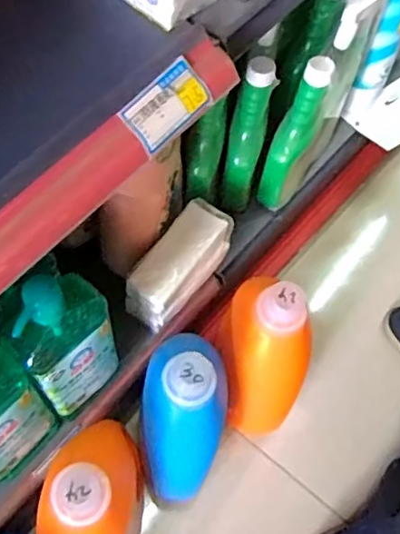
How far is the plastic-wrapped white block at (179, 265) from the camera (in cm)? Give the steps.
Edge pixels: (222, 212), (135, 316)
Real size ≈ 16.8 cm
Size in the image = √((222 − 135)² + (316 − 212)²) = 136 px
Focal length ≈ 570 px
Distance = focal length × real size ÷ size in the image = 570 × 16.8 ÷ 136 = 70.4 cm
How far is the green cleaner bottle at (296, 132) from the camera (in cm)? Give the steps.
Edge pixels: (320, 55), (270, 210)
Real size ≈ 20.9 cm
Size in the image = √((320 − 270)² + (210 − 55)²) = 163 px
Distance = focal length × real size ÷ size in the image = 570 × 20.9 ÷ 163 = 73.1 cm
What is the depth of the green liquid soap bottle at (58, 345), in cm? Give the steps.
Edge pixels: (67, 273), (66, 417)
Real size ≈ 14.2 cm
Size in the image = √((67 − 66)² + (417 − 273)²) = 144 px
Distance = focal length × real size ÷ size in the image = 570 × 14.2 ÷ 144 = 56.2 cm
